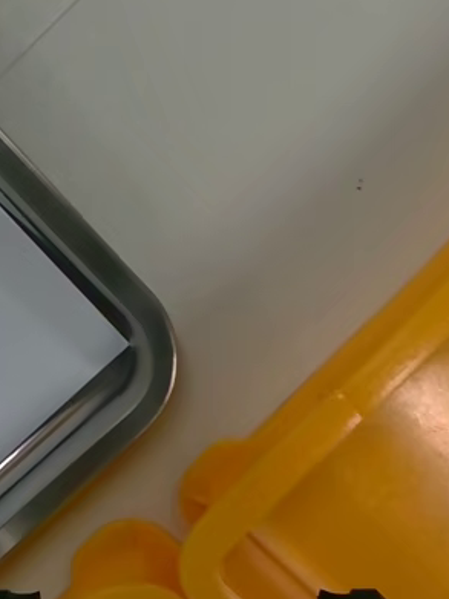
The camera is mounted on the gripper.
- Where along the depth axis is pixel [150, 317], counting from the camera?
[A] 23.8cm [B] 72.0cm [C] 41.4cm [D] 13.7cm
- [A] 23.8cm
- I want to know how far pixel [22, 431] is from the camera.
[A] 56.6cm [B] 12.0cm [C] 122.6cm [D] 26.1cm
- [D] 26.1cm
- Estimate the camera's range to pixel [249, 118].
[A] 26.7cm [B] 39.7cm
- [A] 26.7cm
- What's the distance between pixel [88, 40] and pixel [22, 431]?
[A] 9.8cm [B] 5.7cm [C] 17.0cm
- [C] 17.0cm
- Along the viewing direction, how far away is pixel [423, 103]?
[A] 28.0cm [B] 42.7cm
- [A] 28.0cm
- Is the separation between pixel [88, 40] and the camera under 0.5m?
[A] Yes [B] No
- [A] Yes
